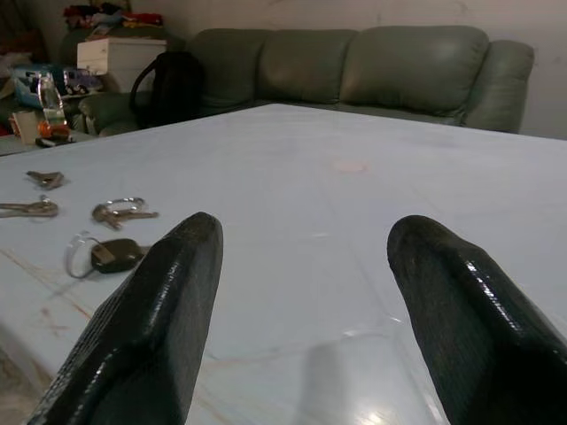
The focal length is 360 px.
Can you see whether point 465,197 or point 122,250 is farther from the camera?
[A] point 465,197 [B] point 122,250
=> A
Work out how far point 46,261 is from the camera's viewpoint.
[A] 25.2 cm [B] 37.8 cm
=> A
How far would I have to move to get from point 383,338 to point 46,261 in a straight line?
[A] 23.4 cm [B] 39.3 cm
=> A
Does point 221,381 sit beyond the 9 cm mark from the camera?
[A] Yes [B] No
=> A
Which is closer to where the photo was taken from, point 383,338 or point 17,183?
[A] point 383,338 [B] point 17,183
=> A
